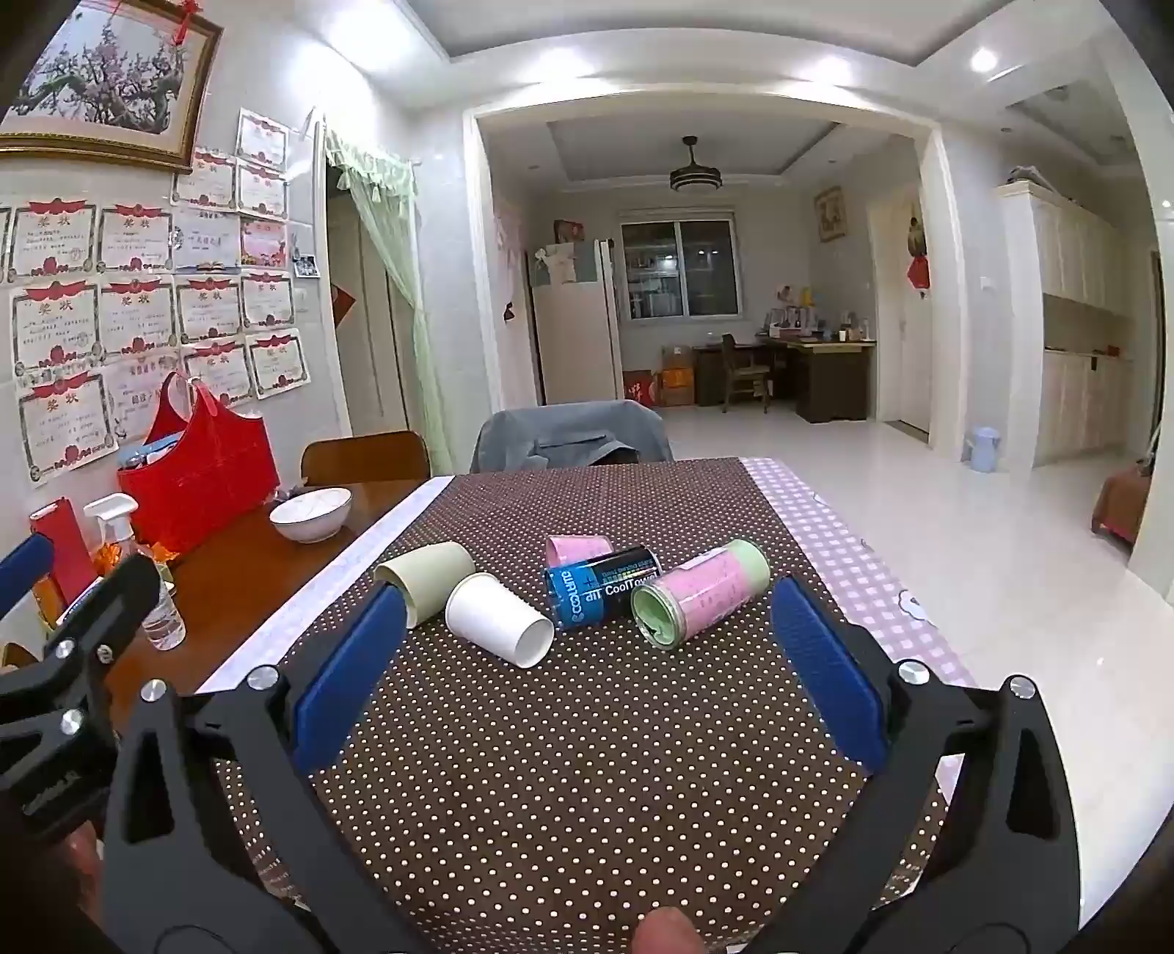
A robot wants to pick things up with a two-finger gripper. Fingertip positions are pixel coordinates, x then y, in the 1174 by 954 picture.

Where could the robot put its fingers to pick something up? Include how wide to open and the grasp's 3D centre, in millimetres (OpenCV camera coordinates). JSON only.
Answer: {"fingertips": [[465, 646], [527, 597]], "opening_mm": 89, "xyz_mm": [-85, 155, 399]}

